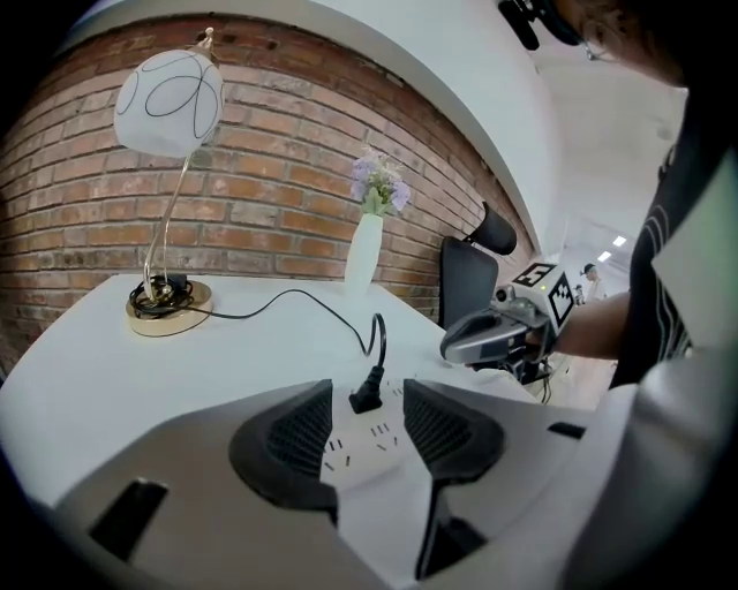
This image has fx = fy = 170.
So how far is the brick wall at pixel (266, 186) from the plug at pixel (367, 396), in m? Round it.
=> 0.47
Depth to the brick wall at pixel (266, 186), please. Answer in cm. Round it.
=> 34
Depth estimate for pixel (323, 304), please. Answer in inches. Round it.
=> 14
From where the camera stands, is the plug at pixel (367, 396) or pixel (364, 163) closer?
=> plug at pixel (367, 396)
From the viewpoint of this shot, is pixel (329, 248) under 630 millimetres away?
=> Yep
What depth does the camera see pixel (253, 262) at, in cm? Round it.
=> 40
